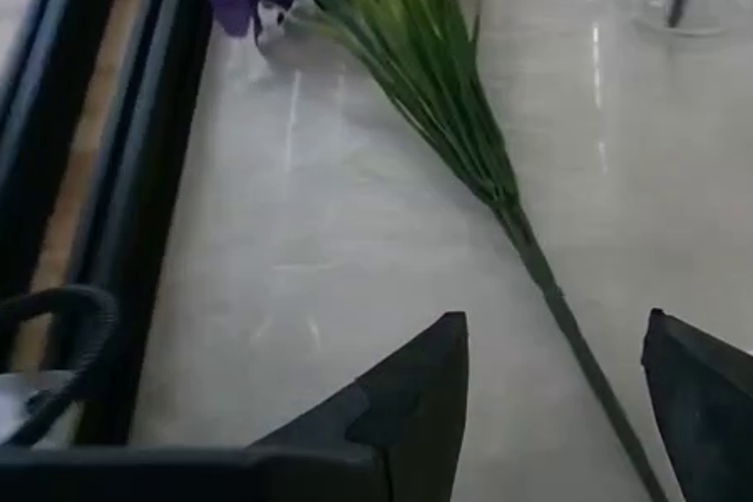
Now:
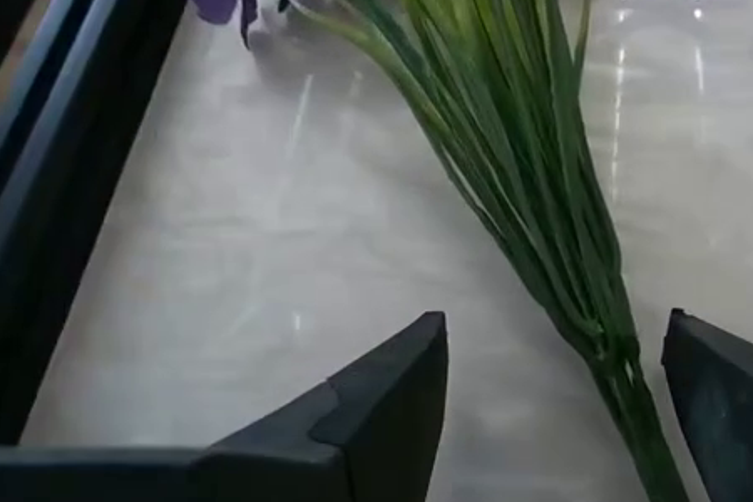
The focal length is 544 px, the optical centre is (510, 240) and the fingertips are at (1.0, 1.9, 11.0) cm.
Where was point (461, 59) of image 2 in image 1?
[400, 43]
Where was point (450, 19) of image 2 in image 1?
[388, 16]
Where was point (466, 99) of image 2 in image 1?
[404, 66]
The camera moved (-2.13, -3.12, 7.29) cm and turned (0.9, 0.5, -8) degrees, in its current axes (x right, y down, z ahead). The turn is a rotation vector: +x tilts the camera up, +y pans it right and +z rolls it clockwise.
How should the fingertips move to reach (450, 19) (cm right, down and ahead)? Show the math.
In image 1: (388, 16)
Lens distortion: small
Corrected for the turn = (388, 16) rotated by (-0.9, -0.5, 8) degrees = (415, 11)
Disparity in x = 415 - 450 = -35 px
Pixels from centre = 415 - 510 = -95 px
Depth = (focal length * move right - pixels from centre * move ahead) / disparity = (544 * (-2.13) - (-95) * 7.29) / (-35) = (-1158.72 - (-692.55)) / (-35) = -466.17 / (-35) = 13.3 cm
Right of the camera = (x - centre x) * depth / focal length = (450 - 510) * 13.3 / 544 = -1.5 cm
Down from the camera = (y - centre y) * depth / focal length = (19 - 240) * 13.3 / 544 = -5.4 cm
From the fingertips = (right, down, depth) - fingertips = (-1.5, -5.4, 13.3) - (1.0, 1.9, 11.0) = (-2.5, -7.3, 2.3) cm
Is that point where the fingertips would close? no
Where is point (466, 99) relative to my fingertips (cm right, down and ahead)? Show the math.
In image 1: (404, 66)
Lens distortion: small
Corrected for the turn = (404, 66) rotated by (-0.9, -0.5, 8) degrees = (424, 62)
Disparity in x = 424 - 466 = -42 px
Pixels from centre = 424 - 510 = -86 px
Depth = (focal length * move right - pixels from centre * move ahead) / disparity = (544 * (-2.13) - (-86) * 7.29) / (-42) = (-1158.72 - (-626.94)) / (-42) = -531.78 / (-42) = 12.7 cm
Right of the camera = (x - centre x) * depth / focal length = (466 - 510) * 12.7 / 544 = -1.0 cm
Down from the camera = (y - centre y) * depth / focal length = (99 - 240) * 12.7 / 544 = -3.3 cm
From the fingertips = (right, down, depth) - fingertips = (-1.0, -3.3, 12.7) - (1.0, 1.9, 11.0) = (-2.0, -5.2, 1.7) cm
Is that point where the fingertips would close? no
